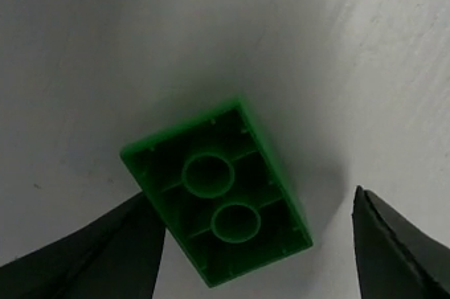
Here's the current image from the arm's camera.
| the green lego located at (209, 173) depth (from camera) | 13.2cm |
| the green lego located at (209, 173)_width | 3.2cm |
